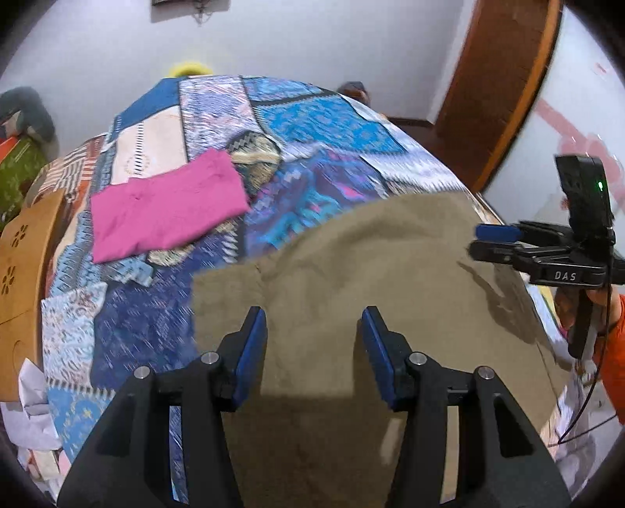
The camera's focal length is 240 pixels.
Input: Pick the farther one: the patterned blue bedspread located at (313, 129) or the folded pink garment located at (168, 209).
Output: the patterned blue bedspread
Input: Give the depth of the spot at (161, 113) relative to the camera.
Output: 0.391 metres
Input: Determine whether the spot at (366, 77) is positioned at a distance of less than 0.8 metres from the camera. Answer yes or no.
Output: no
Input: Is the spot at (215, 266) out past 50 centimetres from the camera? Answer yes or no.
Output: no
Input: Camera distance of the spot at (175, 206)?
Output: 0.309 metres
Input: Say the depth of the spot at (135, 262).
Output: 0.251 metres
